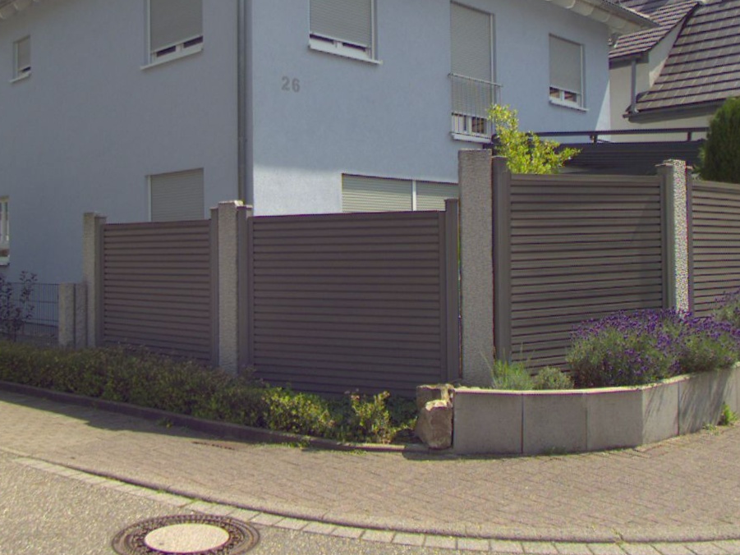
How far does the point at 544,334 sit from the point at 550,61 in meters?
9.89

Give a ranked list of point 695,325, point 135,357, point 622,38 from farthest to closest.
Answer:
point 622,38, point 135,357, point 695,325

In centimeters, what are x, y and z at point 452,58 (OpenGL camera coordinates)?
(132, 346, -1351)

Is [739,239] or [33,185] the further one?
[33,185]

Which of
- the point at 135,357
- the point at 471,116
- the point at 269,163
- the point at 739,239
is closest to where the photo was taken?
the point at 135,357

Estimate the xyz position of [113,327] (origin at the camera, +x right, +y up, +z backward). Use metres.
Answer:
(-2.83, -0.54, -8.75)

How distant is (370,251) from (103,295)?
3.49 metres

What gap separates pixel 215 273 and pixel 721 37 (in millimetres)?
17655

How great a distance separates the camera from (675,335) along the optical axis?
22.2 ft

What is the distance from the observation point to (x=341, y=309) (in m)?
7.19

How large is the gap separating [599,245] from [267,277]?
2913mm

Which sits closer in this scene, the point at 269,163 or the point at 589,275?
the point at 589,275

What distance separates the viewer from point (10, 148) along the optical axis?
1484cm

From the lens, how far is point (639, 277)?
7.69 metres

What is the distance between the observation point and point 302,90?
10.9 m

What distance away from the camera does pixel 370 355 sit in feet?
23.4

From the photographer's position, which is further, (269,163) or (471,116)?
(471,116)

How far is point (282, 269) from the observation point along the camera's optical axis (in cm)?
737

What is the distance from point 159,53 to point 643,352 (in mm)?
8450

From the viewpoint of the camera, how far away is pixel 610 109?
1768 centimetres

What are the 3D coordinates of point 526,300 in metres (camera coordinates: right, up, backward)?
(1.27, -0.18, -7.00)

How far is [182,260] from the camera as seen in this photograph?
8033 millimetres

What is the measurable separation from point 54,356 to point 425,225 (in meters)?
4.24
